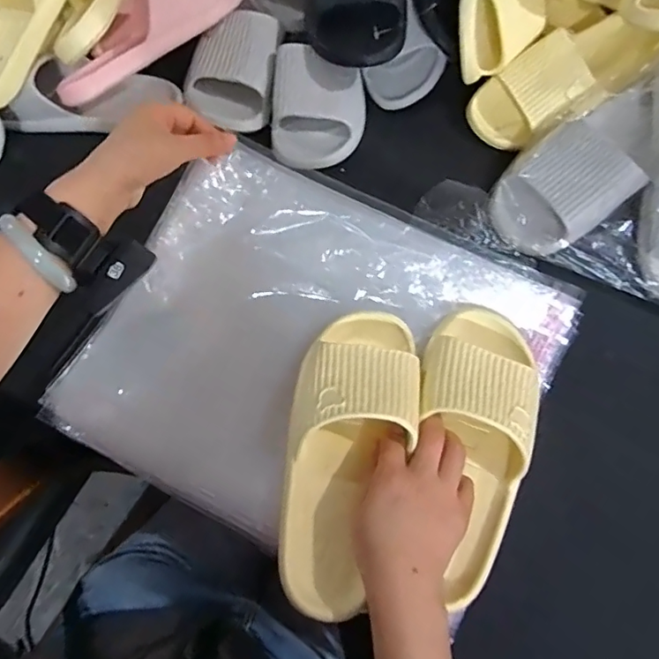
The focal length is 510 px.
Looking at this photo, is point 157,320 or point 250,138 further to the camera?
point 250,138

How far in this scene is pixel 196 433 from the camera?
1.511 feet

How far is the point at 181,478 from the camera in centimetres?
44.7

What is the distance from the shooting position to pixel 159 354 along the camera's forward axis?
474mm

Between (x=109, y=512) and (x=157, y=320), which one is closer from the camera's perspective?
(x=157, y=320)

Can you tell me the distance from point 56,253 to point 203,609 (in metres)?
0.38

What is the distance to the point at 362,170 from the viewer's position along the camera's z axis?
1.997 ft

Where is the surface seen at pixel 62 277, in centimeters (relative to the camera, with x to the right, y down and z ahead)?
(-20.4, -4.0, 38.3)

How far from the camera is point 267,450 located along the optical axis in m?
0.45

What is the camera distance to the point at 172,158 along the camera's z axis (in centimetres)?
40.9

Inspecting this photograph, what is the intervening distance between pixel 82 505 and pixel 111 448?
841 millimetres

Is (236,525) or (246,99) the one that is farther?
(246,99)

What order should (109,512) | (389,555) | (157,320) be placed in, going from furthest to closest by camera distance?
(109,512), (157,320), (389,555)

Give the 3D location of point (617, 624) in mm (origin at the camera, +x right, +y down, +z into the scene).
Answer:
(578, 591, 1053)

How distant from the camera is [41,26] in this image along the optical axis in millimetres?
546

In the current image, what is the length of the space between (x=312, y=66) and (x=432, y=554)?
20.59 inches

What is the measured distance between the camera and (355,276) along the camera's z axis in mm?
482

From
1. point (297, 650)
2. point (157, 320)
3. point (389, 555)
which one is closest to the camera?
point (389, 555)

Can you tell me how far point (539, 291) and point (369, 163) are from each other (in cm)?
25.9

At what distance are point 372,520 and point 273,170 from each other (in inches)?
13.14

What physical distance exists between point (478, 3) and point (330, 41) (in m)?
0.16

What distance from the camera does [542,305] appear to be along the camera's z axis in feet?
1.57

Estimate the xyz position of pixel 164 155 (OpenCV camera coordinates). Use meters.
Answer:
(-0.133, -0.139, 0.403)
